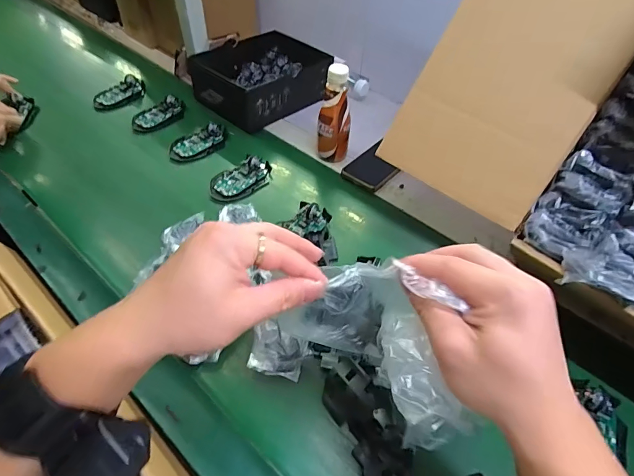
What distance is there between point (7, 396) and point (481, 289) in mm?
282

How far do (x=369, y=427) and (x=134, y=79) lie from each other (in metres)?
0.83

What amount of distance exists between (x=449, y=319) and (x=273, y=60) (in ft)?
2.62

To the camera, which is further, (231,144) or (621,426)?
(231,144)

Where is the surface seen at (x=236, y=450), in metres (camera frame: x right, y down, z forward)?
(-0.083, 0.221, 0.403)

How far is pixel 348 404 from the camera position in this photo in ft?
1.37

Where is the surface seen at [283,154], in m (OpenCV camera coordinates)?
(-0.063, -0.161, 0.743)

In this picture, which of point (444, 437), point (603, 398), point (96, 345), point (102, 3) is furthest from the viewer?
point (102, 3)

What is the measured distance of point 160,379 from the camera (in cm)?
43.5

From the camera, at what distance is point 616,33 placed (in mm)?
368

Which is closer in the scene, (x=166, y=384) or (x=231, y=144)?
(x=166, y=384)

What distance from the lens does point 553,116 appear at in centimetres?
40.3

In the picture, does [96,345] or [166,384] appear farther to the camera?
[166,384]

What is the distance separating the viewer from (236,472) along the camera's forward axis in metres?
0.39

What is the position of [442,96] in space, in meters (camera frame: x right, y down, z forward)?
(0.145, -0.164, 0.450)

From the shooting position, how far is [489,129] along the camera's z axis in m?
0.44

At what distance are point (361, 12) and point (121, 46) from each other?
2.173ft

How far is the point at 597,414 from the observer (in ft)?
1.39

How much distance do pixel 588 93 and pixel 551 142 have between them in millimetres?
53

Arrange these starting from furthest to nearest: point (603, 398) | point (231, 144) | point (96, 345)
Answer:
1. point (231, 144)
2. point (603, 398)
3. point (96, 345)

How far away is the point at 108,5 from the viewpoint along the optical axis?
1051 mm

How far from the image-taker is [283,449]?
0.41m

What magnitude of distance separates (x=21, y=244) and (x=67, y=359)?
428mm
